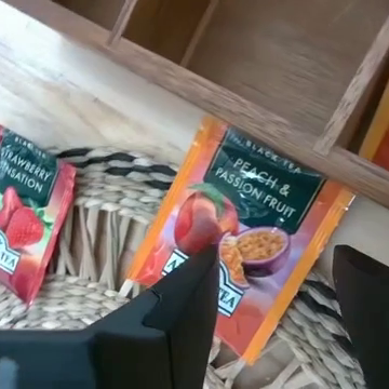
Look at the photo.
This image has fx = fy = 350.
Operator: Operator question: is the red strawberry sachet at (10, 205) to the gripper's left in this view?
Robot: yes
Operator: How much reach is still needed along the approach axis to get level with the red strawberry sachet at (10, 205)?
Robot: about 6.5 cm
